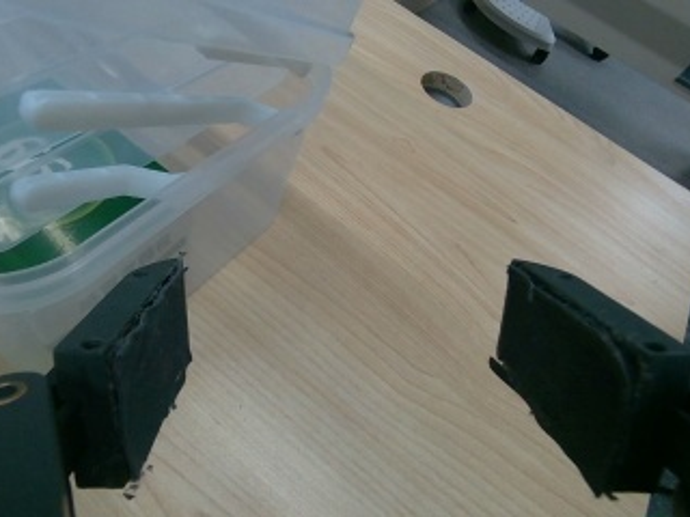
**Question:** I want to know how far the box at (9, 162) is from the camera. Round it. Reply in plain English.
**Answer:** From the lens, the box at (9, 162) is about 16 centimeters away.

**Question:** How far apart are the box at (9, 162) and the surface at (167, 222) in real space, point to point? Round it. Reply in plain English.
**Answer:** distance from the box at (9, 162) to the surface at (167, 222) is roughly 7 centimeters

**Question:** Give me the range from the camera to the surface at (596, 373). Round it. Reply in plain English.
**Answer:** The surface at (596, 373) appears at a camera distance of 8 centimeters.

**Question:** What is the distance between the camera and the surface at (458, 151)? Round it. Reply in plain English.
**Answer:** The distance between the lens and the surface at (458, 151) is 38 centimeters.

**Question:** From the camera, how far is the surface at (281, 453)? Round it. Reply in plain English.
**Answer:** Looking through the camera, the surface at (281, 453) is about 21 centimeters away.

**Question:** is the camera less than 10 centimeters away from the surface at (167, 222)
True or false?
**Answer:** false

